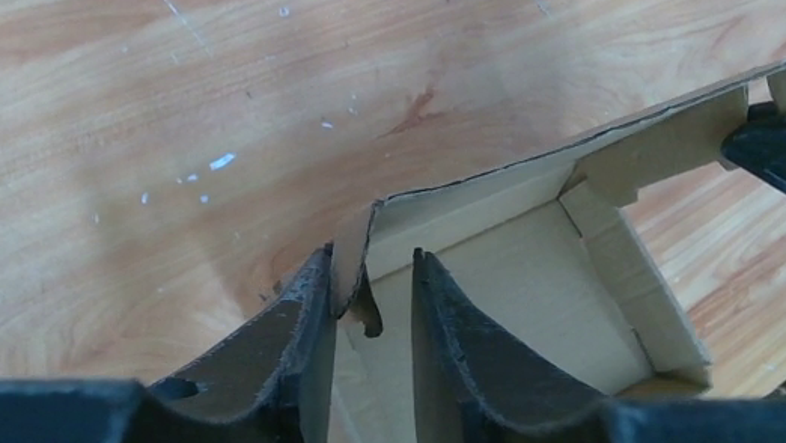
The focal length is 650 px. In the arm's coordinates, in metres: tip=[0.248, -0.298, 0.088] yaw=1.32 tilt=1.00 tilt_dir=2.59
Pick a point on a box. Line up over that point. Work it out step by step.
Box: at (523, 226)
Going straight down, the gripper lands at: (278, 247)
Offset right in the image ≈ 0.084 m
Offset up in the image ≈ 0.008 m
Image right, in the arm's axes = (cos(yaw), sin(yaw)) = (cos(1.32), sin(1.32)) = (0.248, 0.969)
Image up, in the arm's axes = (-sin(yaw), cos(yaw)) = (-0.969, 0.248)
Move = offset right × image right + offset up × image up = 0.084 × (0.248, 0.969) + 0.008 × (-0.969, 0.248) = (0.013, 0.083) m
Goal = tip + move = (0.248, -0.298) + (0.013, 0.083) = (0.261, -0.215) m
Length of the move = √(0.013² + 0.083²) = 0.084 m
Already lined up (within 0.02 m)? 0.084 ≥ 0.02, so no
